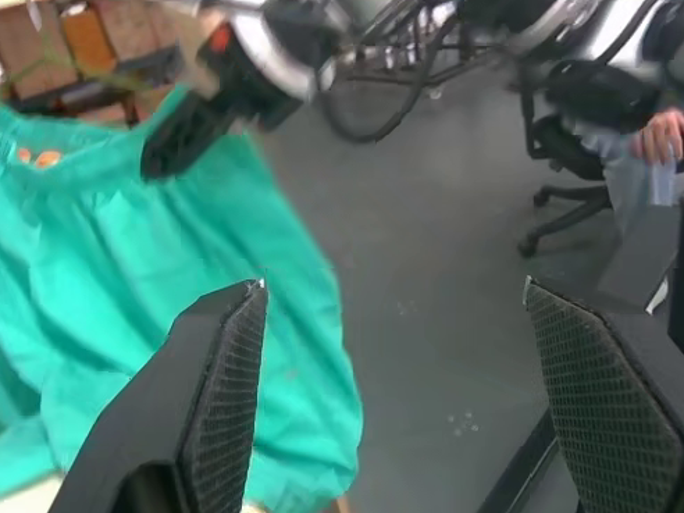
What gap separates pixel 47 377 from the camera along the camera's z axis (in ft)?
1.267

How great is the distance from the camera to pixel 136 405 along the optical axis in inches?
2.67

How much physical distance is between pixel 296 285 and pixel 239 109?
135 millimetres

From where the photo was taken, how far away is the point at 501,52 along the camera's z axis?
32.4 centimetres

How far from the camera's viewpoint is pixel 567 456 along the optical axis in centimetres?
9.0

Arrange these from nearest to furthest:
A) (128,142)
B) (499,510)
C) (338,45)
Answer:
(338,45) → (128,142) → (499,510)

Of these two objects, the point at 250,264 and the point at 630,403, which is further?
the point at 250,264

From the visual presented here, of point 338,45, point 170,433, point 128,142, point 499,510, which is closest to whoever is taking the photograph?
point 170,433

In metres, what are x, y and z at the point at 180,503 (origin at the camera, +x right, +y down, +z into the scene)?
(-0.018, 0.028, 0.062)

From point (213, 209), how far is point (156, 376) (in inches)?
12.05

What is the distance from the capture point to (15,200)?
40.4 cm

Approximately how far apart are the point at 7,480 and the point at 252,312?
0.344m

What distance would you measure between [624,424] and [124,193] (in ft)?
1.199

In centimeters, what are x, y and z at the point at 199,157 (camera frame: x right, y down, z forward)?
(-8.5, -5.9, 33.0)

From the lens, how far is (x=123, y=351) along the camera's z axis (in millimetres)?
387

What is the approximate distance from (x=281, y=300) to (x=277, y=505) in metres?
0.133

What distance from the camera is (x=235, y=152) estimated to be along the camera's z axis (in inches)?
13.77

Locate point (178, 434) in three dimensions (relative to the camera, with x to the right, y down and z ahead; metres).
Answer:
(-0.019, 0.020, 0.063)

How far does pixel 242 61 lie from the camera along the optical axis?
27.4 centimetres

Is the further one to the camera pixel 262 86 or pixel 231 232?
pixel 231 232

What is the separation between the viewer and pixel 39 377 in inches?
15.44

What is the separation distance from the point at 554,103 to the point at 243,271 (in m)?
0.227

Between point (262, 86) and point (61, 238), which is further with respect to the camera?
point (61, 238)
